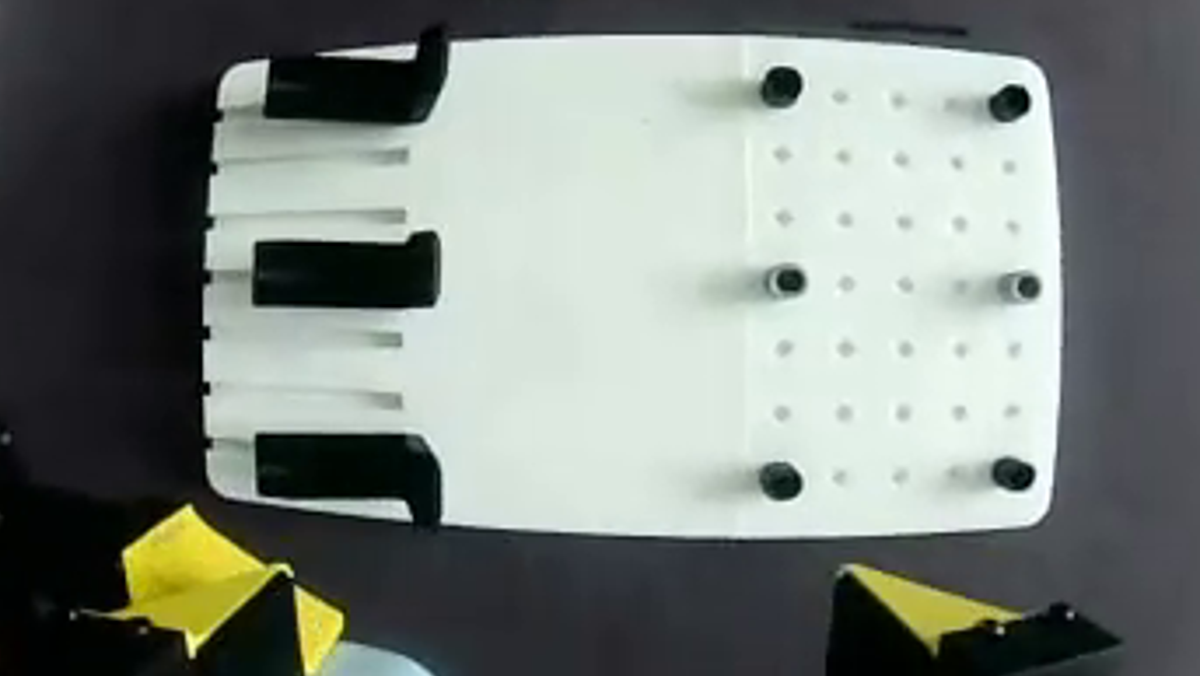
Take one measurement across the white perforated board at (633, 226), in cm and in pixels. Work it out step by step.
Physical span ≈ 15.8 cm
Edges: (633, 40), (633, 534)
Apparent span = 534 - 40 = 494 px
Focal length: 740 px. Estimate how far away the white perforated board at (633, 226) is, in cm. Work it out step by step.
Distance from the camera = focal length × physical span / apparent span = 740 × 15.8 / 494 = 23.7 cm
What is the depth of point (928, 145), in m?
0.217
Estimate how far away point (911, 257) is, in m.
0.218
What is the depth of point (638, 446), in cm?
22.7
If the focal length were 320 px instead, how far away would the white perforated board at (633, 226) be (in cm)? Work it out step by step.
Distance from the camera = focal length × physical span / apparent span = 320 × 15.8 / 494 = 10.2 cm
